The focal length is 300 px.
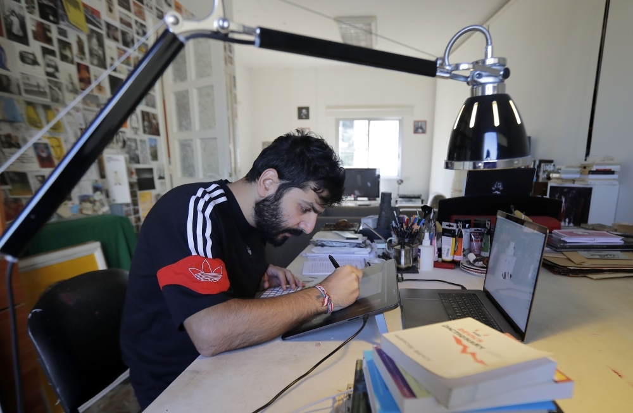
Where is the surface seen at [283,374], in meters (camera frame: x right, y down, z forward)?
(-0.07, 0.35, 0.63)

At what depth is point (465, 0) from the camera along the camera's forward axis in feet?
10.0

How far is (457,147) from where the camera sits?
823mm

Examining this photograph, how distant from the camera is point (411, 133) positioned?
17.9ft

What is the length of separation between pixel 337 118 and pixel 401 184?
1.68 metres

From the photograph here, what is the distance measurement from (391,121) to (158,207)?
207 inches

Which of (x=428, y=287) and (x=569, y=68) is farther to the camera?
(x=569, y=68)

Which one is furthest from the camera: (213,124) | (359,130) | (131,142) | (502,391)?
(359,130)

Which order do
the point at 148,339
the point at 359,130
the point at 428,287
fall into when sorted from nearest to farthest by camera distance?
1. the point at 148,339
2. the point at 428,287
3. the point at 359,130

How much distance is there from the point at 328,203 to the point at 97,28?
175cm

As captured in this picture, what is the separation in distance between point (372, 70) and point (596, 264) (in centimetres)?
497

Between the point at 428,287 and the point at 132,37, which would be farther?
the point at 132,37

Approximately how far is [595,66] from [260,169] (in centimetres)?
246

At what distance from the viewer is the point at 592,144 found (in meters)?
2.11

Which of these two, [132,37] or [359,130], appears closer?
[132,37]

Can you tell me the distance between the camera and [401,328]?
0.77 m

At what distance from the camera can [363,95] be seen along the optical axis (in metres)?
5.43

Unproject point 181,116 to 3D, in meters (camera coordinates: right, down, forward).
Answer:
(-1.11, -0.74, 2.50)

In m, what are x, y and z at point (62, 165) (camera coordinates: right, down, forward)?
(-0.30, -0.05, 0.35)

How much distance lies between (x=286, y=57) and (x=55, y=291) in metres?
4.76

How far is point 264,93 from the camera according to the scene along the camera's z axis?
5562mm

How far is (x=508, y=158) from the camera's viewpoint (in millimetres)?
759

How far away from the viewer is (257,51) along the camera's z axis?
178 inches
